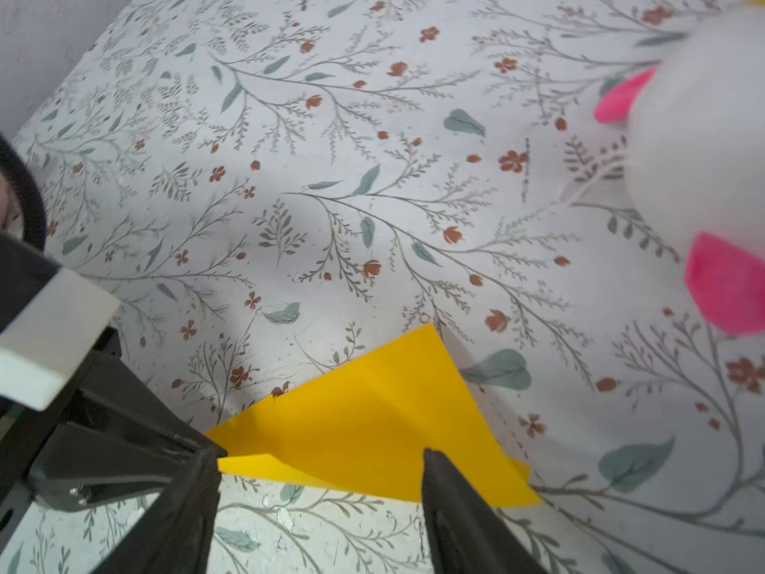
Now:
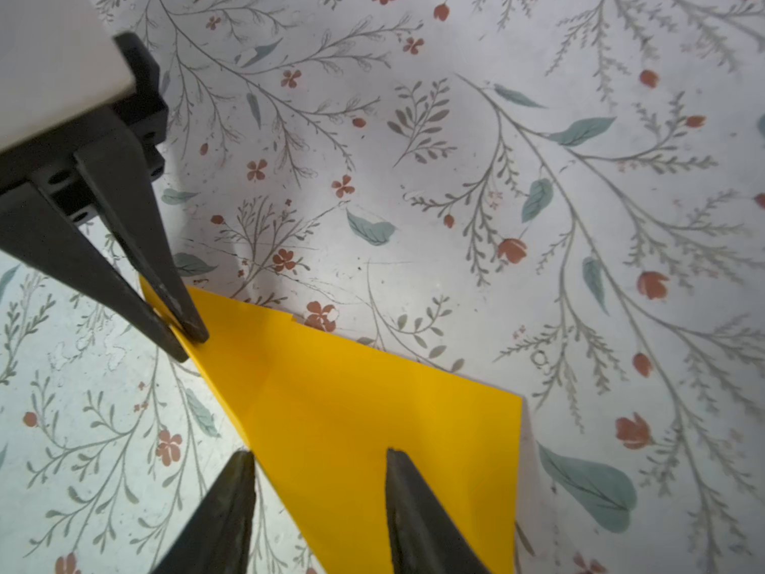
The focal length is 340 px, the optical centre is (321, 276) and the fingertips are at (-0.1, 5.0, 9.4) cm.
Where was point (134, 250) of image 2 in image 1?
[147, 424]
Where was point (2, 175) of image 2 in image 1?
[42, 431]
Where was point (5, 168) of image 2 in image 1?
[42, 425]
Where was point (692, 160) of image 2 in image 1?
[428, 161]
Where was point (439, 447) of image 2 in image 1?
[404, 408]
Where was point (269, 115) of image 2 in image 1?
[179, 289]
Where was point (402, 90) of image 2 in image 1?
[257, 220]
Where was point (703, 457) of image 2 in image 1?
[536, 307]
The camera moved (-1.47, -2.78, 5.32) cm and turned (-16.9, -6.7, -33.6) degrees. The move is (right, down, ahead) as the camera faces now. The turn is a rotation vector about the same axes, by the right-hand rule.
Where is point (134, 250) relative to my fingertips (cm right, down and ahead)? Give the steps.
Match in image 1: (147, 424)
Lens distortion: small, but non-square pixels can throw off triangulation
Estimated depth ≈ 12.5 cm
Right of the camera = (x − centre x) × depth / focal length = (134 − 321) × 12.5 / 340 = -6.9 cm
Down from the camera = (y − centre y) × depth / focal length = (250 − 276) × 12.5 / 340 = -1.0 cm
From the fingertips = (right, down, depth) − fingertips = (-6.9, -1.0, 12.5) − (-0.1, 5.0, 9.4) = (-6.8, -6.0, 3.1) cm
Would the fingertips close on that exact spot? no
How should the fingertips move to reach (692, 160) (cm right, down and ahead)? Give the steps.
Match in image 1: (428, 161)
Lens distortion: small, but non-square pixels can throw off triangulation
Estimated depth ≈ 14.8 cm
Right of the camera ≈ 16.2 cm
Down from the camera ≈ -4.7 cm
From the fingertips = (right, down, depth) − fingertips = (16.2, -4.7, 14.8) − (-0.1, 5.0, 9.4) = (16.3, -9.7, 5.4) cm
Would the fingertips close on that exact spot? no
